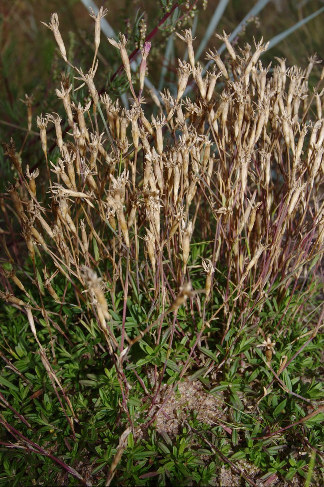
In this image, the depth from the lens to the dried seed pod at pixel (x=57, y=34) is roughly 20.2 centimeters.
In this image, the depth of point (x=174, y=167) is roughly 20.1 centimeters.
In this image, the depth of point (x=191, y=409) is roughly 23.8 centimeters.
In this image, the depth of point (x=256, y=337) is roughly 24.4 centimeters.
